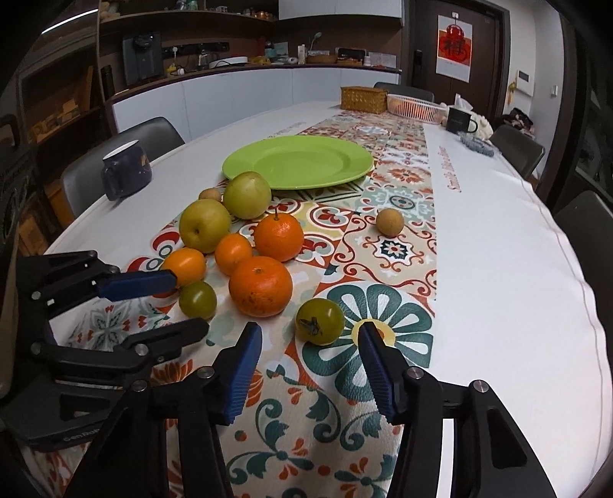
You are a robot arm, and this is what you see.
**Under 200 millimetres from the camera, pixel (x=398, y=176)? Return JSON.**
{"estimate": false}

**Report the point-to-point distance between pixel (x=156, y=318) and pixel (x=332, y=298). Give it in millimetres. Return JSON.**
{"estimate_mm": 141}

**Depth-wise, pixel (x=156, y=318) or pixel (x=238, y=74): which comes first? Return JSON.**
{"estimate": "pixel (x=156, y=318)"}

**Pixel (x=343, y=461) vs pixel (x=332, y=298): is the first one farther from the camera? Return JSON.**
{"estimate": false}

**Measure the straight-line distance from pixel (x=238, y=74) to pixel (x=398, y=176). Give it in millimetres. Return JSON.**
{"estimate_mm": 1409}

**Depth of pixel (x=317, y=349) from the viewer? Give it in millimetres. Return JSON.**
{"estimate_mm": 143}

